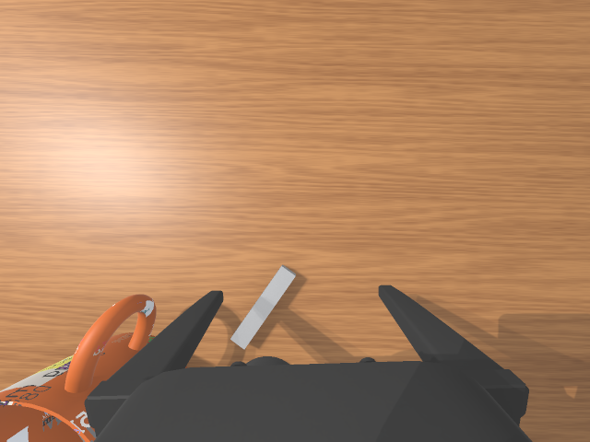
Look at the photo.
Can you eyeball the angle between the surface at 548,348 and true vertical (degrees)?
90
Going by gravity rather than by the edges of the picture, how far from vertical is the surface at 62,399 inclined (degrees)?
0
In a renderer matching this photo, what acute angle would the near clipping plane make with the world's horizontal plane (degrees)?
4
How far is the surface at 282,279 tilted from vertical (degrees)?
90
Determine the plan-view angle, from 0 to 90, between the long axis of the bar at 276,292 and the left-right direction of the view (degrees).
55
